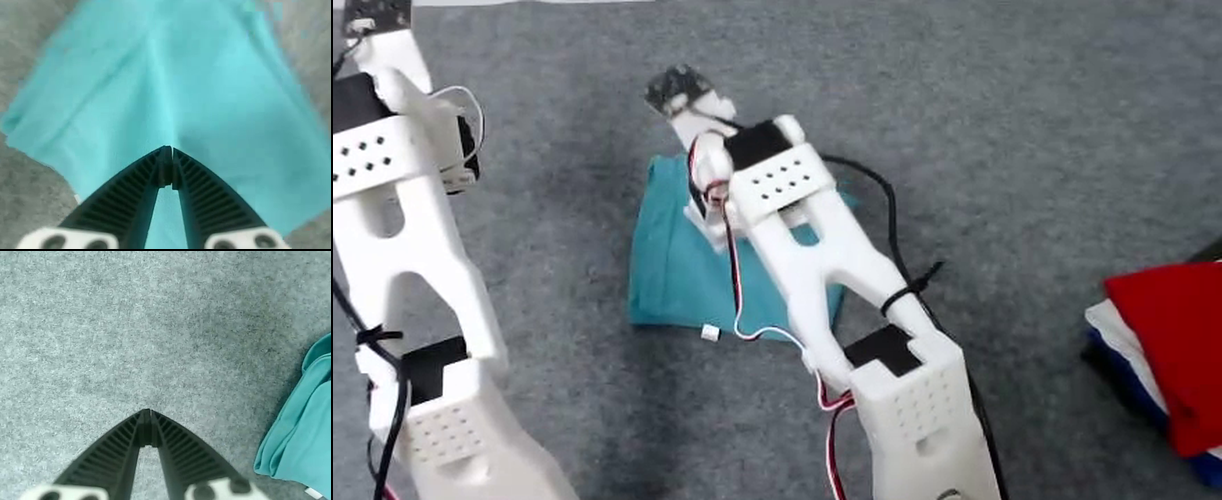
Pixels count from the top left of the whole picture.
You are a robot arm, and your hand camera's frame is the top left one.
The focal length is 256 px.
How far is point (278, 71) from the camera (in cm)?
15.6
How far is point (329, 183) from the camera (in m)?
0.175
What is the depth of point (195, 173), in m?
0.109
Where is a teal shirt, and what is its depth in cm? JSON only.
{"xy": [188, 83], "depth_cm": 15.5}
